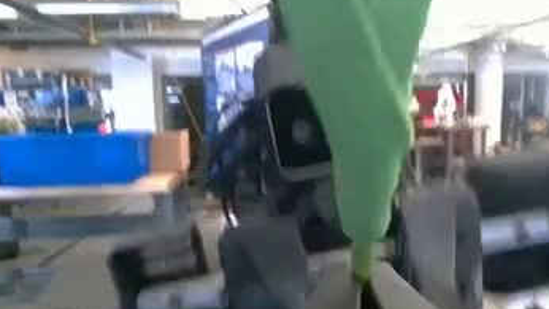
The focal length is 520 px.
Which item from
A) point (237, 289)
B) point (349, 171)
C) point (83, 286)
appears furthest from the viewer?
point (83, 286)

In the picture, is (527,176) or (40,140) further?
(40,140)

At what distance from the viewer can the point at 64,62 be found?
4.484 meters

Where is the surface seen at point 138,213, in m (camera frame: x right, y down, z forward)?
(-0.708, 0.314, 2.739)

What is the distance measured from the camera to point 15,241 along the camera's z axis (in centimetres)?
283.0

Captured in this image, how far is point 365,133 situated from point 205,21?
14.964 feet

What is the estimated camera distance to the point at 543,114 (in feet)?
14.485

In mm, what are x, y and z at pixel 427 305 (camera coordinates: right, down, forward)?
(25, 24, 79)

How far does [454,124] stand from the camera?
4.585 metres

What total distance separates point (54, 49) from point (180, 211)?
263.3cm

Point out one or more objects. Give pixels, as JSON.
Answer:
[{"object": "leaf", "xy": [362, 41]}]

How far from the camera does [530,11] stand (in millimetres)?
4427

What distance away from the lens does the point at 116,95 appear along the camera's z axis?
445.1 cm

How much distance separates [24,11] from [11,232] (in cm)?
229.3

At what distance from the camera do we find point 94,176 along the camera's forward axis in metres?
2.231

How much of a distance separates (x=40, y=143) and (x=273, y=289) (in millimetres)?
2191

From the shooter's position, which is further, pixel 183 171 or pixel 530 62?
pixel 530 62

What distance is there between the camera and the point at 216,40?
1369 mm
